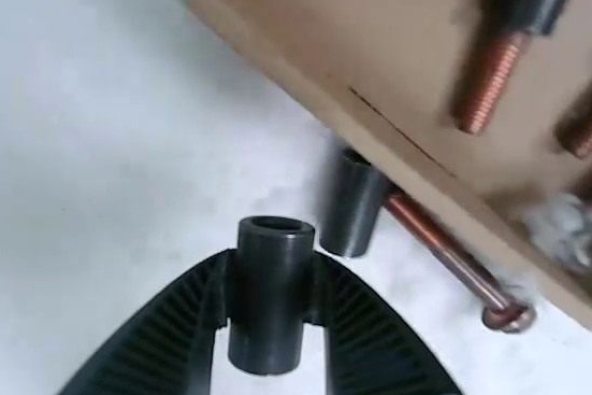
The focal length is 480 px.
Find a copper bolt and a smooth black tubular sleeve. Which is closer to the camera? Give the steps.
Copper bolt: at (505, 50), depth ≈ 14.4 cm
Smooth black tubular sleeve: at (274, 256), depth ≈ 11.8 cm
Compare the depths: 11.8 < 14.4
Answer: smooth black tubular sleeve
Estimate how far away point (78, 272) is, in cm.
18.3
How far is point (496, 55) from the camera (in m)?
0.14
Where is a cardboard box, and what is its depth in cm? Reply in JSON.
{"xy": [364, 37], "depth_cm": 15.0}
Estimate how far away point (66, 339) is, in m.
0.19
